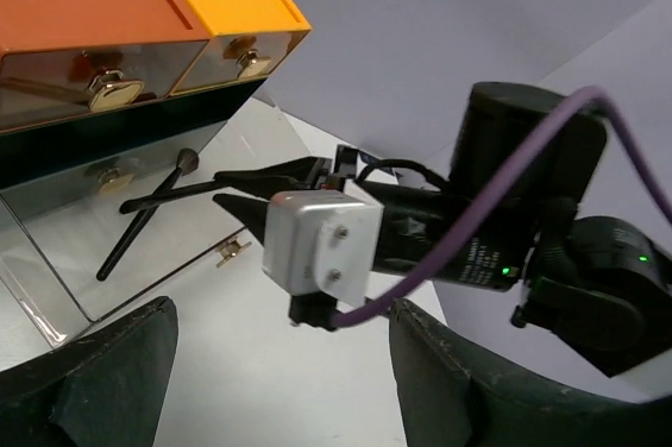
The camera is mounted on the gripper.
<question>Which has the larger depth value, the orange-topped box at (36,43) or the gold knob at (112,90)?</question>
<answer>The gold knob.</answer>
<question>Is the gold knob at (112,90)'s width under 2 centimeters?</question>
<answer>No.</answer>
